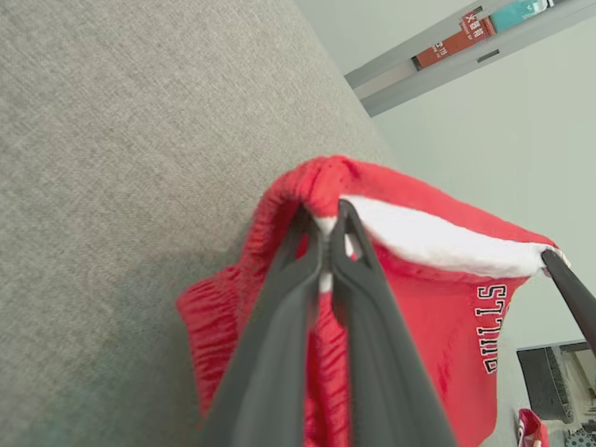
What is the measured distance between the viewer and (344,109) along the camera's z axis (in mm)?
323

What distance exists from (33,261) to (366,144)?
0.911 feet

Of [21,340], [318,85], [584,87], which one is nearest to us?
[21,340]

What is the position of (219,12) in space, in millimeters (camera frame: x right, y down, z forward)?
(-45, -122, 212)

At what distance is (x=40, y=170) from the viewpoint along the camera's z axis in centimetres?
11.9

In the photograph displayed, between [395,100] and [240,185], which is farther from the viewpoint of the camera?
[395,100]

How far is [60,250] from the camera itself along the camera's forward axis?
0.119m

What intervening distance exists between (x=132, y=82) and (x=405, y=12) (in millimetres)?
556

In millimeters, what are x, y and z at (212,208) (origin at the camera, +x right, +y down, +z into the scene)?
(-37, -7, 168)

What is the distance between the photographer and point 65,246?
0.394ft

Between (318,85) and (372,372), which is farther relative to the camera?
(318,85)

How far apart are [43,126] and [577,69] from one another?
728 millimetres

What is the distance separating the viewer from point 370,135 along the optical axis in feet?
1.183

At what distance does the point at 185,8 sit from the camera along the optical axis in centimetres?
18.8

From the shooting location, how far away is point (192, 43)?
0.185 meters

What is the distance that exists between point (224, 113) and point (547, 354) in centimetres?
138.7

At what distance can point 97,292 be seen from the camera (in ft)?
0.409

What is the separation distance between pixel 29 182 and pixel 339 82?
28.0 cm

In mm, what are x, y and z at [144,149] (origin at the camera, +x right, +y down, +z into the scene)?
(-59, -29, 149)

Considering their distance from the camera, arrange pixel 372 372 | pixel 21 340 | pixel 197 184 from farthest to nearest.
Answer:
pixel 197 184 → pixel 21 340 → pixel 372 372

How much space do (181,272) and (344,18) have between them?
0.585 meters

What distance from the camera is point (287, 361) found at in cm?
6.6

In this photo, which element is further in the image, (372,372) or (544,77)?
(544,77)
